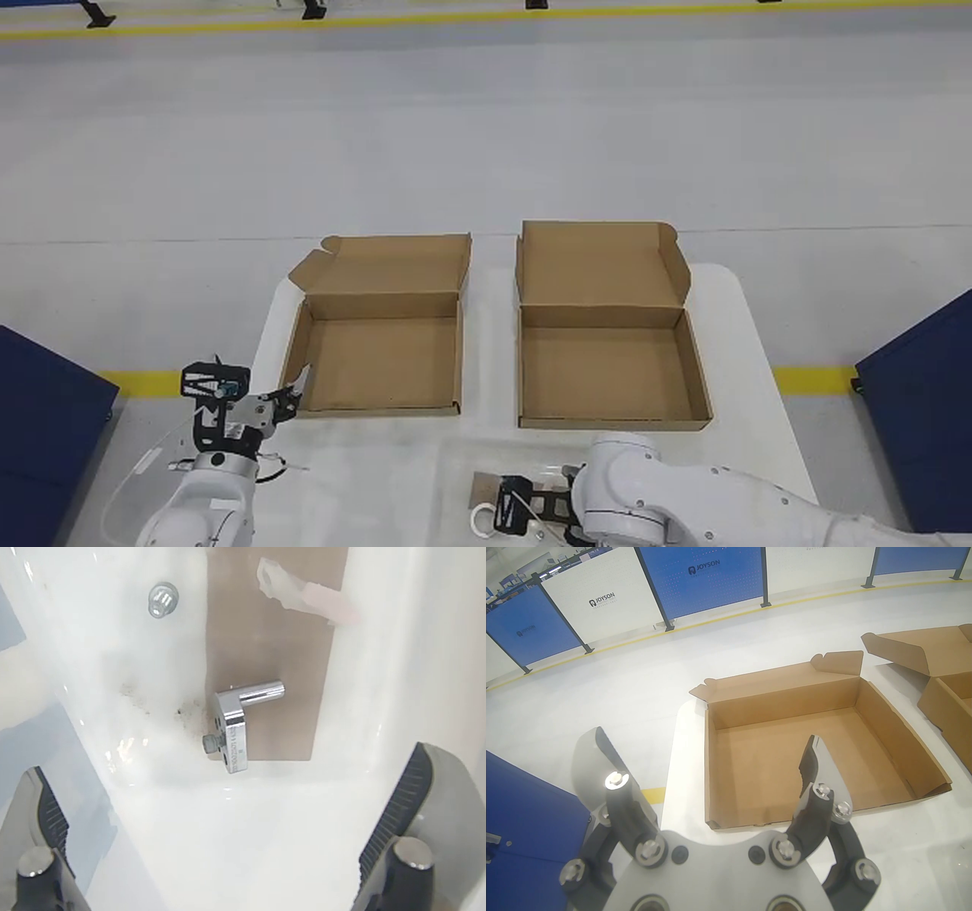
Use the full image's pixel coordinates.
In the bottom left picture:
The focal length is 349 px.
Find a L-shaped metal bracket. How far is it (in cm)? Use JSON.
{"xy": [237, 726], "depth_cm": 17.1}
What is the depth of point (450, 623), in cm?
16.5
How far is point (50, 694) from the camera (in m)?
0.179
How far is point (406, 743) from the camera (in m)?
0.207
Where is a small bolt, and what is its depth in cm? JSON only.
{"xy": [162, 600], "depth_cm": 15.7}
